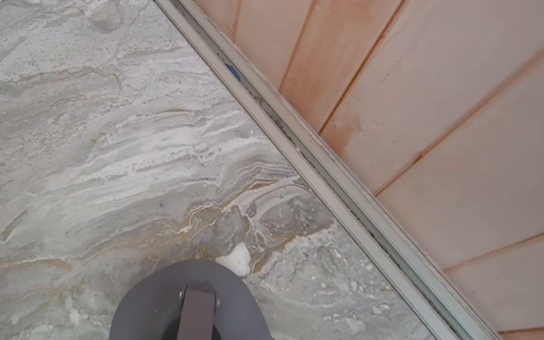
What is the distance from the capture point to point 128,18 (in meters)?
0.274

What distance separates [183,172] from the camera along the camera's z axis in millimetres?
221

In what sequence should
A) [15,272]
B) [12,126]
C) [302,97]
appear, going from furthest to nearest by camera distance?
[302,97], [12,126], [15,272]

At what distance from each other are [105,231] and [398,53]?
0.691ft

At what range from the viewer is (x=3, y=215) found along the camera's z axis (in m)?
0.175

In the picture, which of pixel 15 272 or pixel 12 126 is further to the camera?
pixel 12 126

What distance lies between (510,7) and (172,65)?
0.193 metres

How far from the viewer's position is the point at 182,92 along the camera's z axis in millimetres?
251

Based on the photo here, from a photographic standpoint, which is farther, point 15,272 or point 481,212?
point 481,212

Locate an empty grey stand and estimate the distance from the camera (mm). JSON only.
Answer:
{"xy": [136, 328], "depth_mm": 154}

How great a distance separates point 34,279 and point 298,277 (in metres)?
0.162

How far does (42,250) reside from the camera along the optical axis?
0.566 feet

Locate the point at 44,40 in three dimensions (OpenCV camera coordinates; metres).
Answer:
(-0.186, -0.103, 0.245)

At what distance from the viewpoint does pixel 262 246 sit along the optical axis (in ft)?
0.694

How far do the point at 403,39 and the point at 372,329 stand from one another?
162 mm

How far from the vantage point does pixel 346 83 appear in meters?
0.279

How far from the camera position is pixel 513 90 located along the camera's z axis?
209mm

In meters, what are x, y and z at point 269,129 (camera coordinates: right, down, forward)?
(-0.005, -0.029, 0.270)
